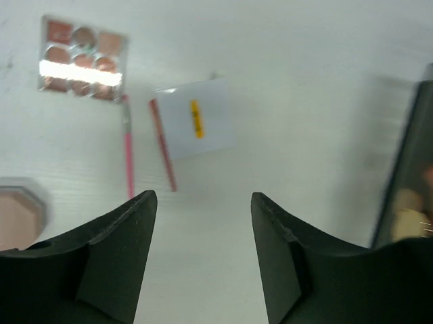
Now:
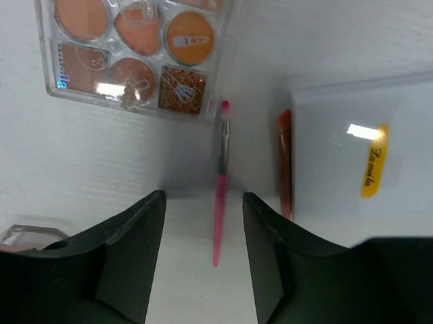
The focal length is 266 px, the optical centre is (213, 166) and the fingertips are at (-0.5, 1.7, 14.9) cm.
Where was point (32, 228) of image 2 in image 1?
[4, 187]
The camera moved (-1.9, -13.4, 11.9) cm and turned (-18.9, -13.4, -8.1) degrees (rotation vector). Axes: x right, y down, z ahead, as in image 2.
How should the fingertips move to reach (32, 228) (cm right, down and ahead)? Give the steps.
Same point in image 1: (4, 187)
Lens distortion: small
Corrected for the turn = (4, 187) rotated by (18.9, 13.4, 8.1) degrees = (89, 78)
Disparity in y = 78 - 228 = -150 px
Pixels from centre = 78 - 166 = -88 px
Depth = (focal length × move down - pixels from centre × move ahead) / disparity = (266 × (-13.4) - (-88) × 11.9) / (-150) = (-3564.4 - (-1047.2)) / (-150) = -2517.2 / (-150) = 16.8 cm
Right of the camera ≈ -11.7 cm
Down from the camera ≈ 4.0 cm
Offset = (right, down, depth) - fingertips = (-11.7, 4.0, 16.8) - (-0.5, 1.7, 14.9) = (-11.2, 2.3, 1.9) cm
Between the fingers? no
